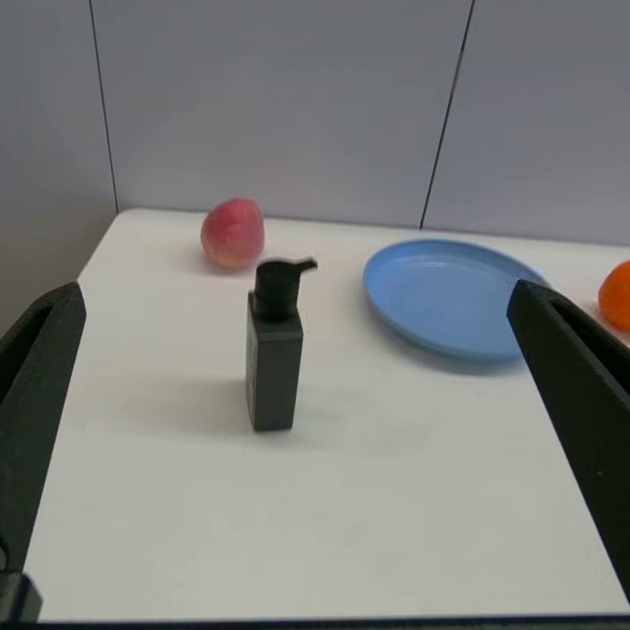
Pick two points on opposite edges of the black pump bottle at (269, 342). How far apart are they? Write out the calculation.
Actual size ≈ 3.9 cm
Opposite edges: (247, 339), (301, 347)
Size in pixels = √((301 − 247)² + (347 − 339)²) = 55 px
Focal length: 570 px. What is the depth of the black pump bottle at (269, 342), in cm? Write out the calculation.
Depth = focal length × actual size / size in pixels = 570 × 3.9 / 55 = 40.4 cm
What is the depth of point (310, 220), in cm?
74.3
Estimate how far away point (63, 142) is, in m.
0.70
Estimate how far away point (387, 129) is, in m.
0.66
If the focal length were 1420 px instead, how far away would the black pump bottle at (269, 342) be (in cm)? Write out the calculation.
Depth = focal length × actual size / size in pixels = 1420 × 3.9 / 55 = 100.7 cm
